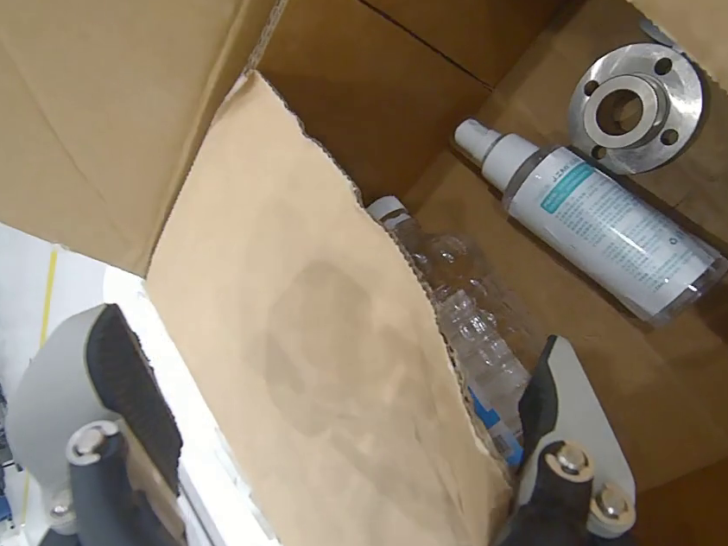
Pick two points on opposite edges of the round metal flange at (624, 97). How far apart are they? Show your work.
True size ≈ 5.9 cm
Edges: (586, 70), (690, 145)
Size in pixels = √((690 − 586)² + (145 − 70)²) = 128 px
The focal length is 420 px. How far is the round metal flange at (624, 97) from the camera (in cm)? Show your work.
Distance = focal length × true size / size in pixels = 420 × 5.9 / 128 = 19.4 cm
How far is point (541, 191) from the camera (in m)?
0.19
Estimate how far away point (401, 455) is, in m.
0.11
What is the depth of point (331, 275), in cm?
12.3
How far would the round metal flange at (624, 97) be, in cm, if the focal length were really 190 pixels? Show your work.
Distance = focal length × true size / size in pixels = 190 × 5.9 / 128 = 8.8 cm
